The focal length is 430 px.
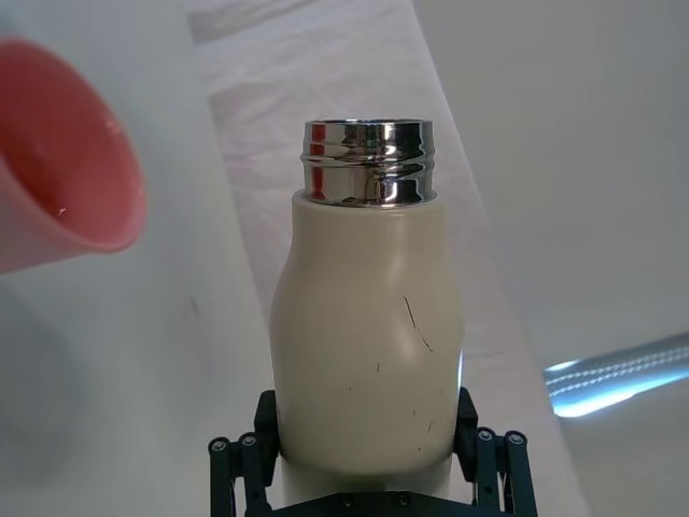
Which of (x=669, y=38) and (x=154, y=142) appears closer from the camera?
(x=154, y=142)

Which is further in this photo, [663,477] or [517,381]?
[663,477]

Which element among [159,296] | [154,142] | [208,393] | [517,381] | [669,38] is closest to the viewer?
[159,296]

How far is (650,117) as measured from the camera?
734mm

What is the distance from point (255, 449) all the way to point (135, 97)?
0.34 m

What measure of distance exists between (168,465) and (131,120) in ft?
0.88

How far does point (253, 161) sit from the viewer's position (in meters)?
0.61

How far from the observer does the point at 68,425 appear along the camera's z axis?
0.648ft

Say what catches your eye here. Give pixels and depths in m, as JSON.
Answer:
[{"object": "thermos", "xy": [366, 335], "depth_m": 0.126}]

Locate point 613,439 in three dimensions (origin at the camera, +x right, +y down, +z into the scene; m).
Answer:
(0.471, 0.310, 0.745)

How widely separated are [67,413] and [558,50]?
0.86m

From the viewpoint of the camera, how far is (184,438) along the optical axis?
0.933ft

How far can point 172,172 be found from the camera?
0.40 m

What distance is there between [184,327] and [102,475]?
13.4 centimetres

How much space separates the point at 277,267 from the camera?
0.59 m

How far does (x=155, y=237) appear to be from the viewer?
1.083ft

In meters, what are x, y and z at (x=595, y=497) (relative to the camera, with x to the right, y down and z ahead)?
(0.443, 0.414, 0.749)

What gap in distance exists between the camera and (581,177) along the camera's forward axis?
2.503 ft
